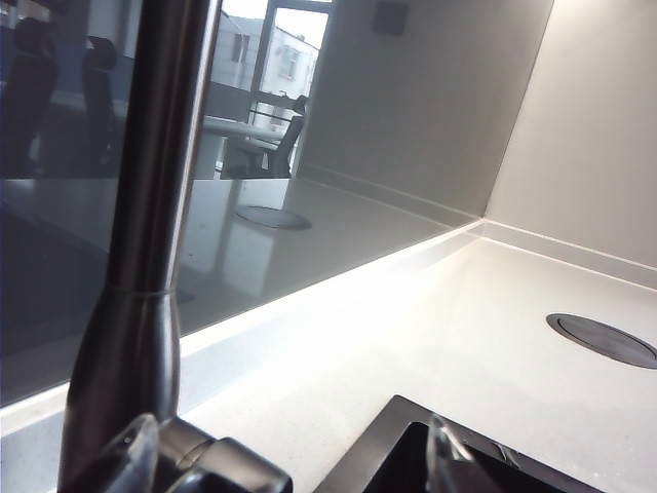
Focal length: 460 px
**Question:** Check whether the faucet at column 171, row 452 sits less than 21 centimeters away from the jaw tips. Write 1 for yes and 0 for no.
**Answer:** 1

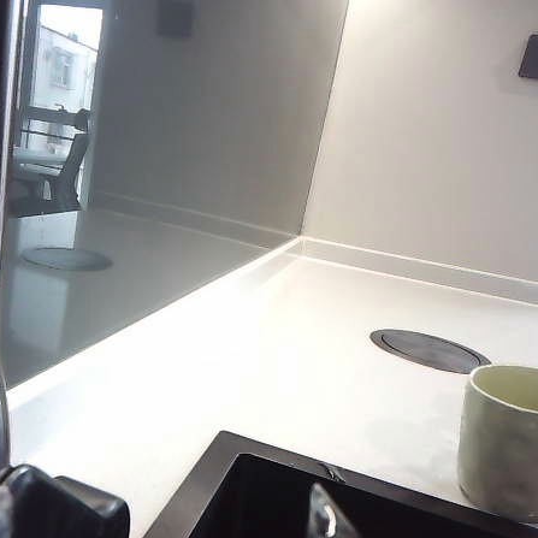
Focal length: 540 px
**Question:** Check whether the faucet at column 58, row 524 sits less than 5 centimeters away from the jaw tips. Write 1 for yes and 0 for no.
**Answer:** 0

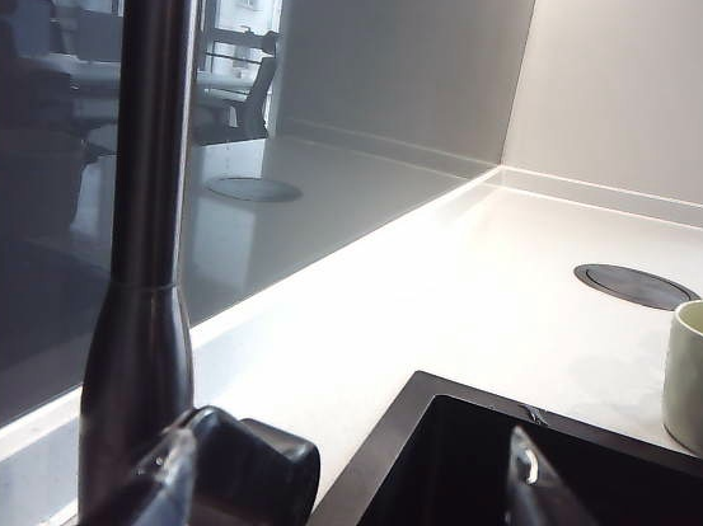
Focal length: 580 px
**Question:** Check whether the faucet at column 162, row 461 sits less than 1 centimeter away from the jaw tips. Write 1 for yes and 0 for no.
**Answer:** 0

